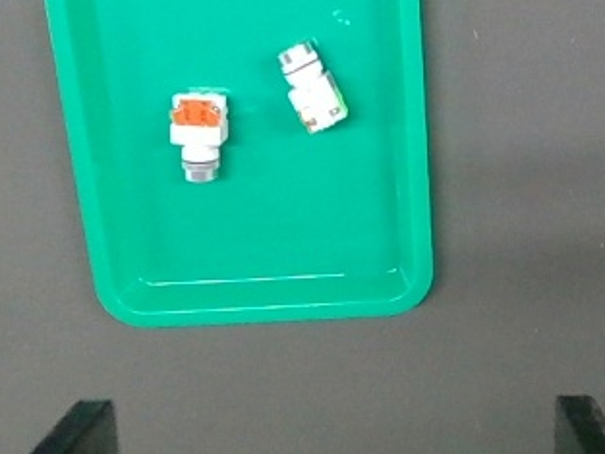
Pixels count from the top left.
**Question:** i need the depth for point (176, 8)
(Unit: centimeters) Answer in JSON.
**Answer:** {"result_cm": 55.7}

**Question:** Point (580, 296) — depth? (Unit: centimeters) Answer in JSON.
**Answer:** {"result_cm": 59.7}

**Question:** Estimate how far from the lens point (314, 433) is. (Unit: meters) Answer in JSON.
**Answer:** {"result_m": 0.668}

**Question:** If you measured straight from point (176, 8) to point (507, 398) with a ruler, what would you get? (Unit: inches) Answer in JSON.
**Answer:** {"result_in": 16.4}

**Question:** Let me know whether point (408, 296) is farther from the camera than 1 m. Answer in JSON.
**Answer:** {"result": false}

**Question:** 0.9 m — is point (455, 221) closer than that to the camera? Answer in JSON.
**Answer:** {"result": true}

